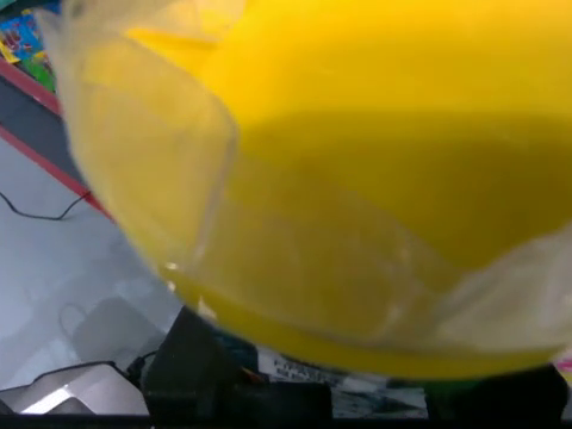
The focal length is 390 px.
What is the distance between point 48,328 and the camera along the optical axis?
3.862 feet

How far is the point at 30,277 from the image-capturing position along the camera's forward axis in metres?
1.24

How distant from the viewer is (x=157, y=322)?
47.13 inches

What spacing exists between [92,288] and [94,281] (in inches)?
0.89

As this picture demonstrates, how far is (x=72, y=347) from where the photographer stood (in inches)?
45.65

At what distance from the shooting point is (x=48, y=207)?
4.364 feet

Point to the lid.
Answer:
(397, 179)

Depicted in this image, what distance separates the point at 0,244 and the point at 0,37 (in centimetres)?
65.4

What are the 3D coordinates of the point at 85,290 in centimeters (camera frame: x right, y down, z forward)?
(-61.8, 23.4, 122.9)

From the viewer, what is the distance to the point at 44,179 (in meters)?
1.37

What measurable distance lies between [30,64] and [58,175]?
0.45m

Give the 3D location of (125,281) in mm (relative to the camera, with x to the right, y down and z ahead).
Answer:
(-499, 211, 1240)

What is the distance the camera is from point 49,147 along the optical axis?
1284mm

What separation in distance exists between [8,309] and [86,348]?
0.882 feet

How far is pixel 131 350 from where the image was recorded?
45.54 inches
